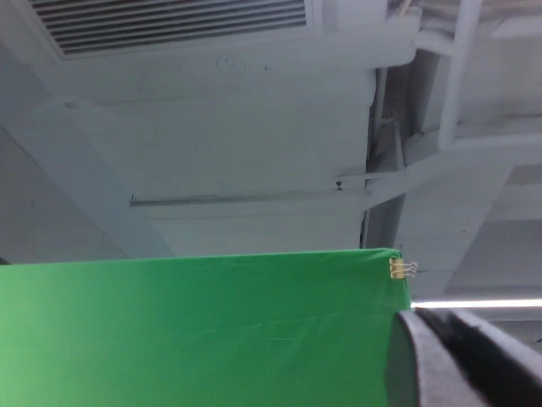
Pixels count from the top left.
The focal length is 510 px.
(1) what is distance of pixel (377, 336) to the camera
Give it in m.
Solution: 0.73
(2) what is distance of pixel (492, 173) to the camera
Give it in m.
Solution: 2.24
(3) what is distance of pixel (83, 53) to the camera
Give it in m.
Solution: 1.75
